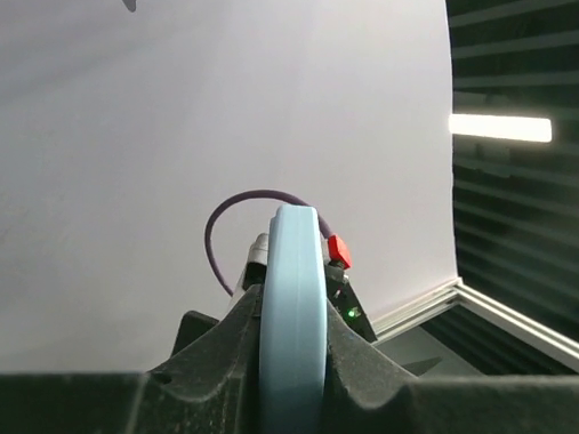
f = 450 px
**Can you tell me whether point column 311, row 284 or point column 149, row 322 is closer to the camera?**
point column 311, row 284

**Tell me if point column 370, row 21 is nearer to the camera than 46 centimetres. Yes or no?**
no

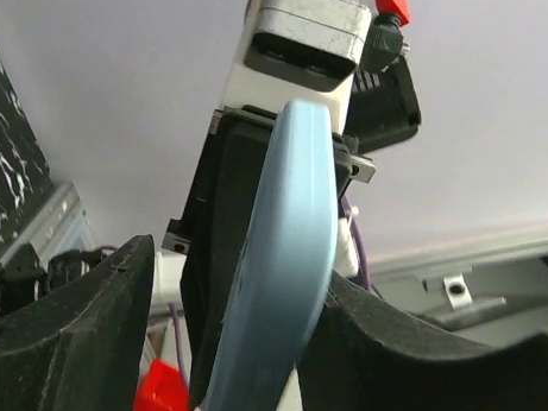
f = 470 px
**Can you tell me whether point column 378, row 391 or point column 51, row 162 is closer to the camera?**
point column 378, row 391

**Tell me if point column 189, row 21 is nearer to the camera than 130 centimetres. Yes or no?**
yes

